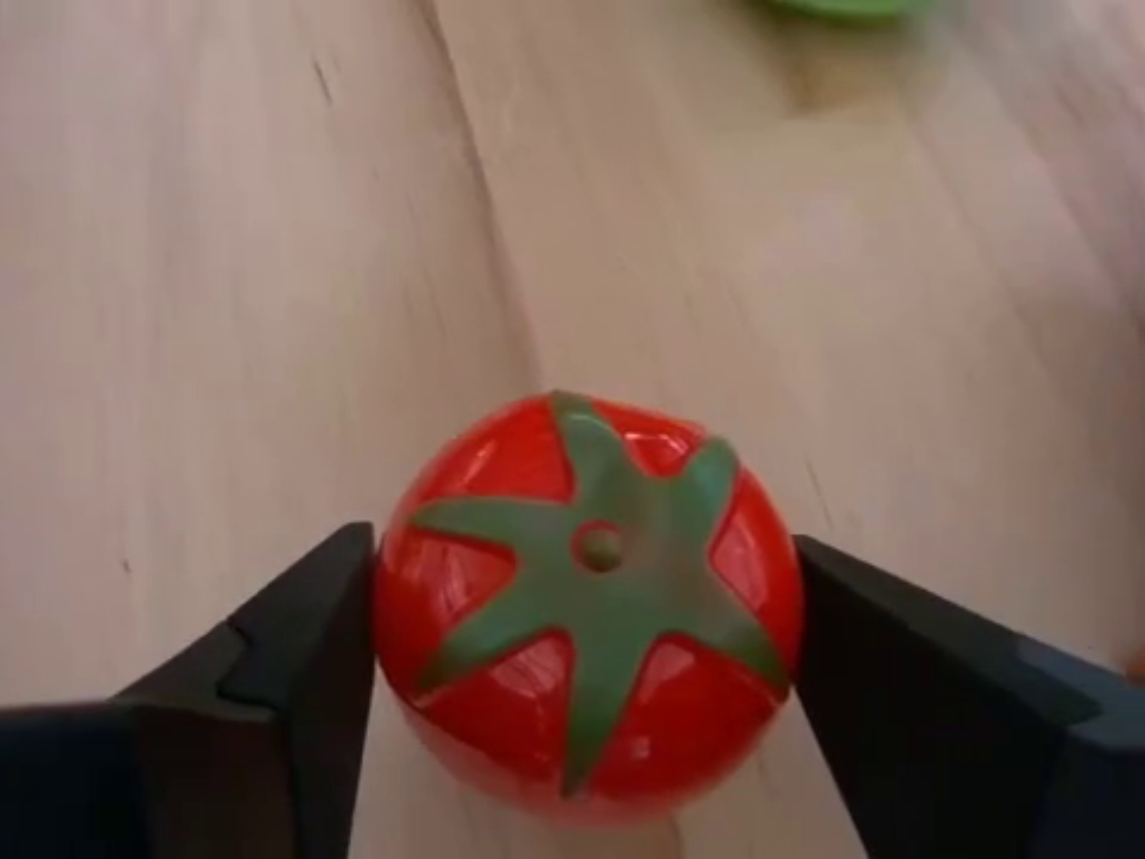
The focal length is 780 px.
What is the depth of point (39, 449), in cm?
15.9
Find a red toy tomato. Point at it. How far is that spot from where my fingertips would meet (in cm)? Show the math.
Where the fingertips would meet: at (585, 569), depth ≈ 10.9 cm
Red toy tomato: at (588, 597), depth ≈ 8.4 cm
Ahead = object depth - fingertip depth = 8.4 - 10.9 = -2.5 cm
Right of the fingertips ≈ -0.2 cm
Down from the fingertips ≈ -0.1 cm
Distance = √(ahead² + right² + down²) = √((-2.5)² + (-0.2)² + (-0.1)²) = 2.5 cm
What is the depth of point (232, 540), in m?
0.15
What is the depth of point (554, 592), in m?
0.09
